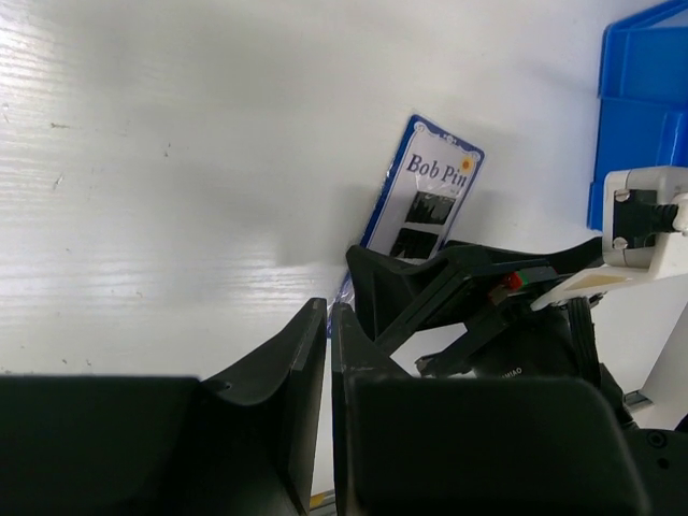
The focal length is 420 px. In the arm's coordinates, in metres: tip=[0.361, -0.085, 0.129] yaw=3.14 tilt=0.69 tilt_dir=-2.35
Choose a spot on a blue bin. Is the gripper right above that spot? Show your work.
Blue bin: pixel (643, 69)
Spot straight below the gripper: (233, 220)
Offset right in the picture ≈ 0.306 m
Offset up in the picture ≈ 0.083 m
Picture right, in the arm's axes = (cos(yaw), sin(yaw)) = (cos(3.14), sin(3.14)) = (-1.000, 0.002)
Picture up, in the arm's axes = (-sin(yaw), cos(yaw)) = (-0.002, -1.000)
Move = offset right × picture right + offset up × picture up = 0.306 × (-1.000, 0.002) + 0.083 × (-0.002, -1.000) = (-0.306, -0.082) m
Target = tip + move = (0.361, -0.085) + (-0.306, -0.082) = (0.055, -0.167) m
Length of the move = √((-0.306)² + (-0.082)²) = 0.317 m
Lined up (within 0.02 m)? 0.317 ≥ 0.02, so no
